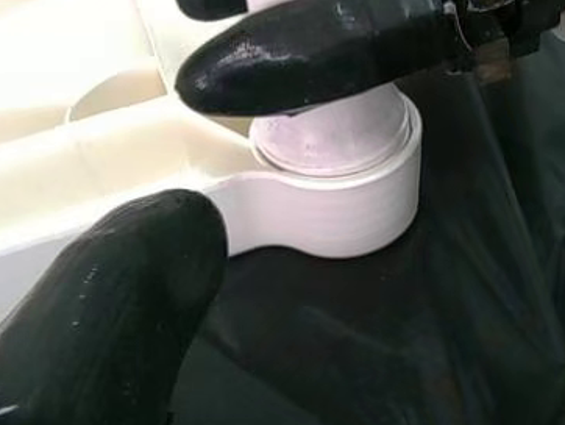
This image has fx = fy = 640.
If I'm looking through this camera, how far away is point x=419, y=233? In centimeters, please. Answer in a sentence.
Seen from the camera, point x=419, y=233 lies at a depth of 20.1 cm.

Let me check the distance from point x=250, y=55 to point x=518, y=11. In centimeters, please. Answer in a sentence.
The distance from point x=250, y=55 to point x=518, y=11 is 6.3 cm.

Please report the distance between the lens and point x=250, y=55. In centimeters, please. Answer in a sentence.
In this image, the depth of point x=250, y=55 is roughly 14.3 cm.

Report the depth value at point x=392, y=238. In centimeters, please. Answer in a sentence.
The distance from the camera to point x=392, y=238 comes out to 19.8 cm.

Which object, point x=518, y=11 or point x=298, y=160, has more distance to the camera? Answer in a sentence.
As for point x=518, y=11 and point x=298, y=160, the farther away is point x=298, y=160.

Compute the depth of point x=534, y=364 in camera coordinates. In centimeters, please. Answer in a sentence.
The depth at point x=534, y=364 is 17.3 cm.

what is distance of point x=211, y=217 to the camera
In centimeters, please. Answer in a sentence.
In this image, the depth of point x=211, y=217 is roughly 9.9 cm.

